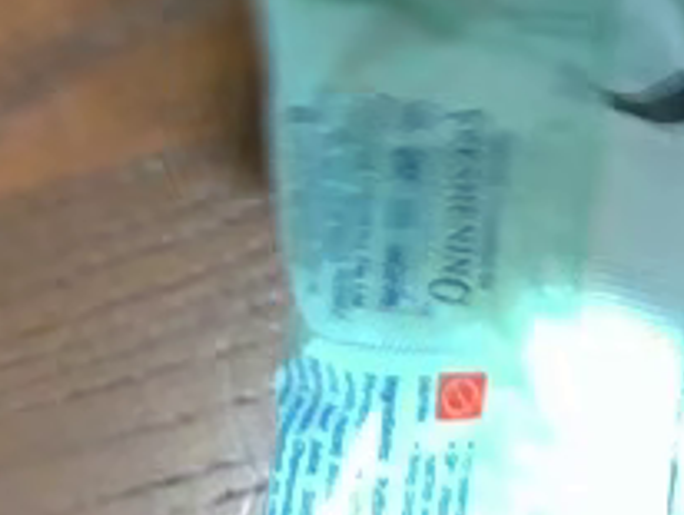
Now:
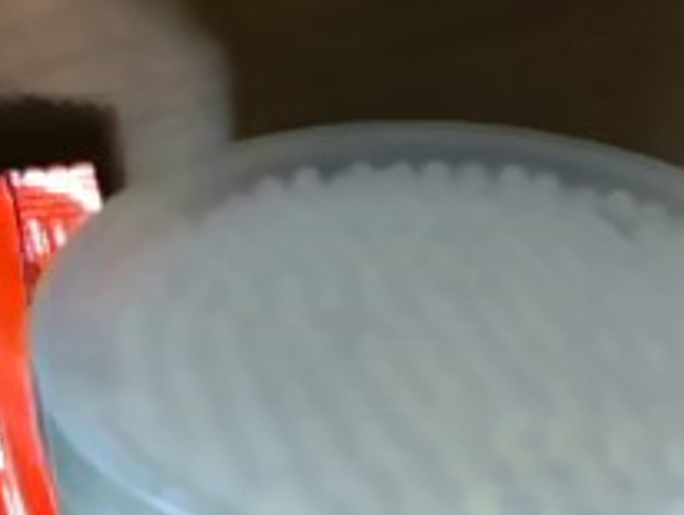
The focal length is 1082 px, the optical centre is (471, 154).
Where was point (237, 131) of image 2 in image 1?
out of view
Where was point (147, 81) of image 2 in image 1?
out of view
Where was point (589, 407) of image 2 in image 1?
out of view
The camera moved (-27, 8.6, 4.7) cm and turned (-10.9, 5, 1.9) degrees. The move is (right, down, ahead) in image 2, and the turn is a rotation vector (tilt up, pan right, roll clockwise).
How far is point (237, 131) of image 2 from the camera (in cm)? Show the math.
Match in image 1: out of view, so can't triangulate
Depth ≈ 14.5 cm
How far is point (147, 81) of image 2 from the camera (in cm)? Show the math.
Match in image 1: out of view, so can't triangulate
Depth ≈ 14.3 cm
